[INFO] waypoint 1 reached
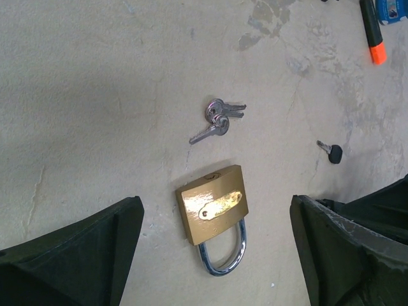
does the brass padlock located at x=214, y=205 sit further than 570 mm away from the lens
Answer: No
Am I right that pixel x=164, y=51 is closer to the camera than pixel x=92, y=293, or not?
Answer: No
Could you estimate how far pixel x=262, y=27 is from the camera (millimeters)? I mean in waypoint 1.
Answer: About 275 mm
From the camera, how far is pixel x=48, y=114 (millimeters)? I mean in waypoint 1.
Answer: About 175 mm
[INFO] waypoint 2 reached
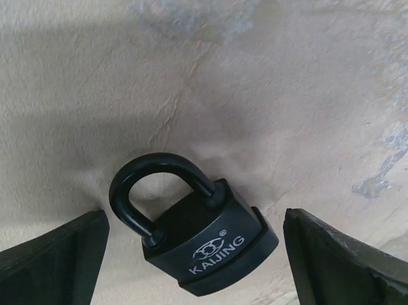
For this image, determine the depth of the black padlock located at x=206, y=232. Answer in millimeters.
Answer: About 143 mm
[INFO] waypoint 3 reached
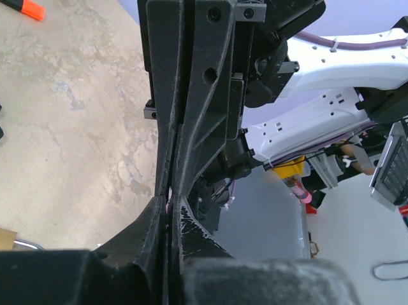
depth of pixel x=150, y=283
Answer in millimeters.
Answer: About 64 mm
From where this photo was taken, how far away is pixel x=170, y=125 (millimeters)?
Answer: About 157 mm
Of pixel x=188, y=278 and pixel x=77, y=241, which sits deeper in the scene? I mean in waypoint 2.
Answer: Pixel x=188, y=278
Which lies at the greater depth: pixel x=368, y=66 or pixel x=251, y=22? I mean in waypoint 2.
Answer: Pixel x=368, y=66
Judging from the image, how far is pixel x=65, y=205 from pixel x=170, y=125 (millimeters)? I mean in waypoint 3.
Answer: About 277 mm
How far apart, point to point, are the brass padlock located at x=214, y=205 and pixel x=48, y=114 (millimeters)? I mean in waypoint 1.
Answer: About 137 mm
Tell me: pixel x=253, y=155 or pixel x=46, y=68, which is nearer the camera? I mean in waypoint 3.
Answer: Pixel x=46, y=68
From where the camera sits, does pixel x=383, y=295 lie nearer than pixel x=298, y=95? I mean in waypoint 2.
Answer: Yes
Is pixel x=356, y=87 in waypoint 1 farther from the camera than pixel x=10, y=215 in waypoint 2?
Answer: Yes
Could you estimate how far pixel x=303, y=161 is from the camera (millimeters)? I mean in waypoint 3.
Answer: About 993 mm
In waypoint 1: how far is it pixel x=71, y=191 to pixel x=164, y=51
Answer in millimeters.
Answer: About 121 mm
